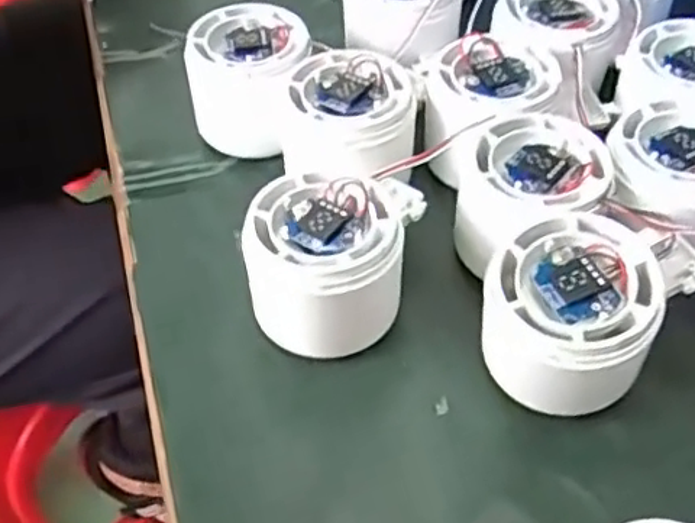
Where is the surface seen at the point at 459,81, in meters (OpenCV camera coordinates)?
(0.049, -0.078, 0.354)

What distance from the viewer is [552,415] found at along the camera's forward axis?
0.957ft

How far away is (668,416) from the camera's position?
29.8 centimetres

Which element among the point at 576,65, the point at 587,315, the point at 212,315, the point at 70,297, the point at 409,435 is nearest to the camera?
the point at 587,315

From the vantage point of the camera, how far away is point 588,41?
374 millimetres

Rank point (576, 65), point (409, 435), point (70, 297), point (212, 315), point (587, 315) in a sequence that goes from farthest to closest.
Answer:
point (70, 297), point (576, 65), point (212, 315), point (409, 435), point (587, 315)

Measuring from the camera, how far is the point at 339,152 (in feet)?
1.103

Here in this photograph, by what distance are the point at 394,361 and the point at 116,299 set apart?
0.998 ft

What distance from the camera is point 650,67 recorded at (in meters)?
0.357

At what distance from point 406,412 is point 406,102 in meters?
0.131

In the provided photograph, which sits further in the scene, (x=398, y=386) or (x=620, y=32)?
(x=620, y=32)

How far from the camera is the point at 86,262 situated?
0.556 meters

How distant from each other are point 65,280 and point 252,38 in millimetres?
261

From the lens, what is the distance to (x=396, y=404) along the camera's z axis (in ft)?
0.994

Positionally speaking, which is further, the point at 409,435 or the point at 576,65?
the point at 576,65

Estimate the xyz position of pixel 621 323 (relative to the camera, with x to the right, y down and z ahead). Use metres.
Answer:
(0.089, 0.020, 0.260)

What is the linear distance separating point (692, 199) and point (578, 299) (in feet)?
0.250

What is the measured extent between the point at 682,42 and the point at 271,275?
0.225 meters

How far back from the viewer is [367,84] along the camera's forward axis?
0.355 metres

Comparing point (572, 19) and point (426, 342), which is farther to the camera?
point (572, 19)

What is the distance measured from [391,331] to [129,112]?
19.7 centimetres

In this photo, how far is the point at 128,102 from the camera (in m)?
0.430

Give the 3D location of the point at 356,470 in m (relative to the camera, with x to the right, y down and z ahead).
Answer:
(0.003, 0.075, 0.289)
